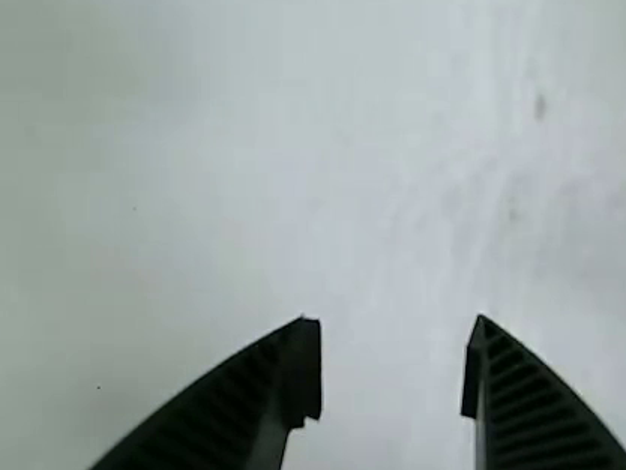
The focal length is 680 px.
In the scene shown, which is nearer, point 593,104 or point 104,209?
point 593,104

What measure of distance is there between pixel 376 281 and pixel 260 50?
0.101 m

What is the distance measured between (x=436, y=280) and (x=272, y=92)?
97mm

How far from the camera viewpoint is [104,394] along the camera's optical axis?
29.7 cm

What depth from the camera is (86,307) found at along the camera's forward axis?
11.55 inches

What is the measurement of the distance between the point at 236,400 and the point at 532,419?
0.046 m

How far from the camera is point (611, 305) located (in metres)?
0.249

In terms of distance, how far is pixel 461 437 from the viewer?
26.7 cm

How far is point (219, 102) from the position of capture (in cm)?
27.2

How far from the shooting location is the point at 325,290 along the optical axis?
10.69 inches

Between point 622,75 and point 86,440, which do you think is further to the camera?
point 86,440

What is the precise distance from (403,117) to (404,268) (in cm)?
5.8

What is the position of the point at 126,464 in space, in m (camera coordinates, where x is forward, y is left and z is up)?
(0.093, 0.025, -0.031)

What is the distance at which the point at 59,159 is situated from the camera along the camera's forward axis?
0.948 feet

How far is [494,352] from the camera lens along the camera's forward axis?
121mm

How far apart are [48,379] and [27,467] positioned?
4.3 cm

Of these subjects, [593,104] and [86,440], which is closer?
[593,104]

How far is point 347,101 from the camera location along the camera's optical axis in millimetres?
261

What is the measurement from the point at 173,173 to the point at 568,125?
15.5cm

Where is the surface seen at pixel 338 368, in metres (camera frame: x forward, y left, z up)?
(0.275, -0.010, -0.054)

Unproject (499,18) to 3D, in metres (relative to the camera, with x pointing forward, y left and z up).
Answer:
(0.247, -0.068, 0.079)
